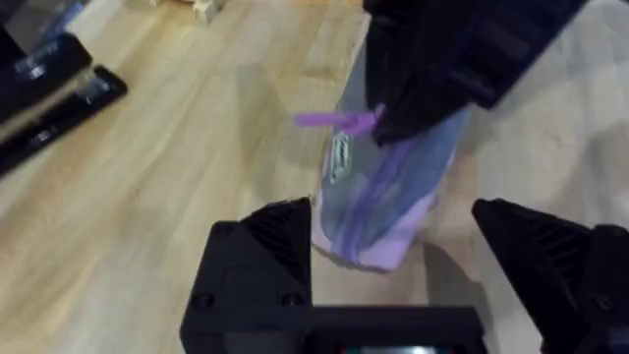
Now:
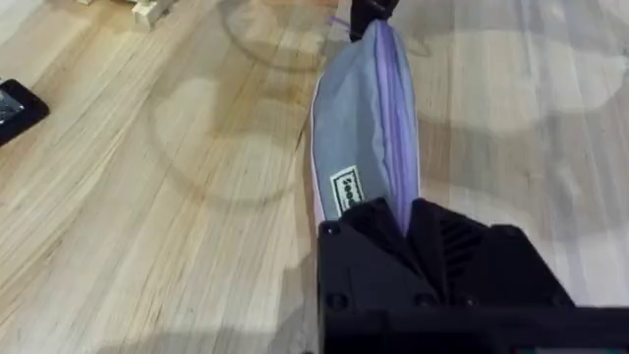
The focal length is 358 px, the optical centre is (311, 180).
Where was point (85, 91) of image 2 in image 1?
[155, 75]
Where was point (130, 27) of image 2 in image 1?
[191, 21]
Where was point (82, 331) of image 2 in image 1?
[156, 259]
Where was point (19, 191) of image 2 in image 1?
[106, 152]
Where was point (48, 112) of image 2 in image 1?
[127, 90]
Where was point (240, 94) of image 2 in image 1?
[283, 74]
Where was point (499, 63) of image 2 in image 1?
hidden
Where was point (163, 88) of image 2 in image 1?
[218, 70]
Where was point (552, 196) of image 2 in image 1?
[580, 160]
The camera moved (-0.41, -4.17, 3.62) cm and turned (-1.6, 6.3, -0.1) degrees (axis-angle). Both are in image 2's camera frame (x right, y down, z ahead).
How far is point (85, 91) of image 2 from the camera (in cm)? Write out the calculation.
Match in image 1: (155, 75)
Lens distortion: small
With the camera's turn undone = (155, 75) rotated by (1.6, -6.3, 0.1) degrees = (104, 57)
Parallax in y = 57 - 91 = -34 px
Pixels from centre = 57 - 180 = -123 px
Depth = (focal length · move down - pixels from centre · move ahead) / parallax = (358 · (-4.17) - (-123) · 3.62) / (-34) = (-1492.86 - (-445.26)) / (-34) = -1047.6 / (-34) = 30.8 cm
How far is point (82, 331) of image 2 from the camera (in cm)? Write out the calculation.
Match in image 1: (156, 259)
Lens distortion: small
With the camera's turn undone = (156, 259) rotated by (1.6, -6.3, 0.1) degrees = (108, 252)
Parallax in y = 252 - 331 = -79 px
Pixels from centre = 252 - 180 = 72 px
Depth = (focal length · move down - pixels from centre · move ahead) / parallax = (358 · (-4.17) - 72 · 3.62) / (-79) = (-1492.86 - 260.64) / (-79) = -1753.5 / (-79) = 22.2 cm
